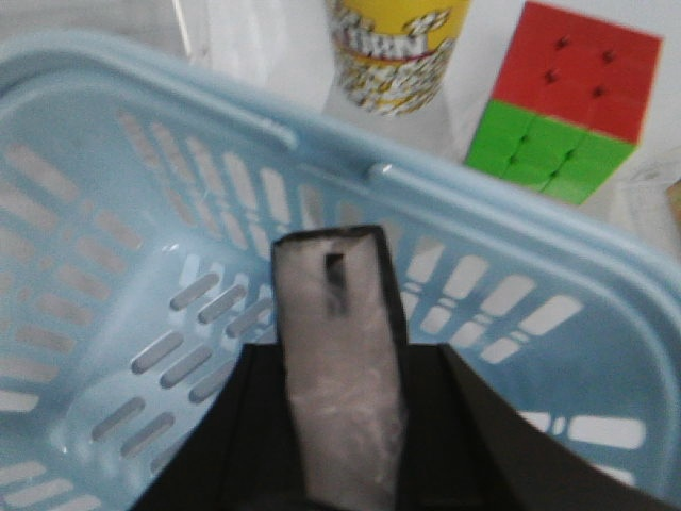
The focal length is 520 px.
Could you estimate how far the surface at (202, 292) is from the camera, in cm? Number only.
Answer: 36.1
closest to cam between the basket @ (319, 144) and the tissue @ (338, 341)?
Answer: tissue
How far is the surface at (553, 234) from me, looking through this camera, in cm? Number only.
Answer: 18.5
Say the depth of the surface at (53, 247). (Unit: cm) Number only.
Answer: 28.4
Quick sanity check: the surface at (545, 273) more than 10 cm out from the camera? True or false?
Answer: True.
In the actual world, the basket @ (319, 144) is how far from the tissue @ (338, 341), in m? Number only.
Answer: 0.120
